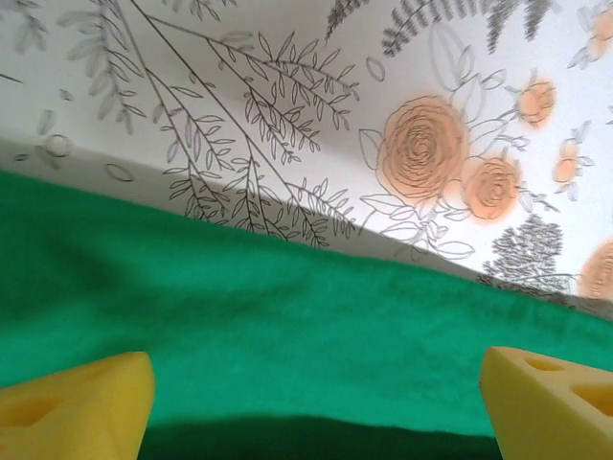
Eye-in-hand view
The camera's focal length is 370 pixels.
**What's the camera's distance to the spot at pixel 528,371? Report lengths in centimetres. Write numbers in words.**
Eight centimetres

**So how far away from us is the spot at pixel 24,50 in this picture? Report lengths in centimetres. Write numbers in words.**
Ten centimetres

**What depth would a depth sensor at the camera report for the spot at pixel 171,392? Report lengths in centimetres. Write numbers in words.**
Twelve centimetres

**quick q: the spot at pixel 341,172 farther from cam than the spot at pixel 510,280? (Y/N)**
N

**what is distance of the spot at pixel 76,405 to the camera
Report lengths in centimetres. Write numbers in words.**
Seven centimetres

